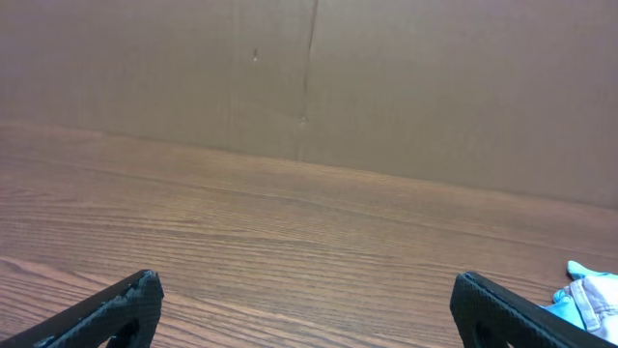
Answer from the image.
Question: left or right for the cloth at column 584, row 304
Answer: right

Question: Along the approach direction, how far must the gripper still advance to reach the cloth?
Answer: 6.3 inches

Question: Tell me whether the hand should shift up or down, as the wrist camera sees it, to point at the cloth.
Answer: down

